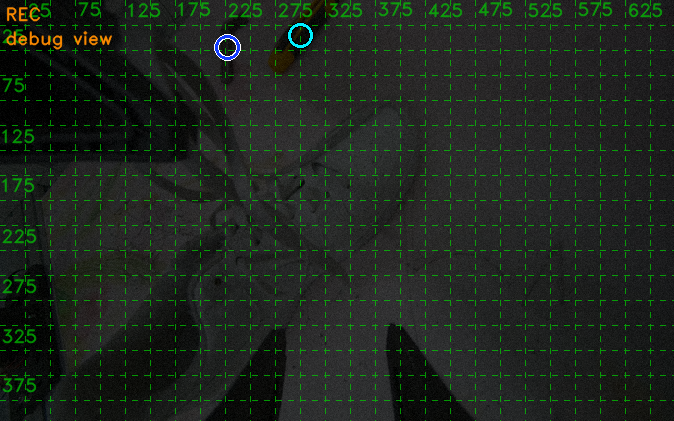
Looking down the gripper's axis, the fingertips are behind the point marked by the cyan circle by 29.9cm.
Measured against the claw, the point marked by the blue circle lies left.
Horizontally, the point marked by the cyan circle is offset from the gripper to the left.
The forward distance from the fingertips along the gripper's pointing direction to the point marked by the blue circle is 36.7cm.
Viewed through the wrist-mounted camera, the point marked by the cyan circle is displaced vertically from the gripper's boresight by 13.5cm up.
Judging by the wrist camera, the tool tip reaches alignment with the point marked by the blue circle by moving up.
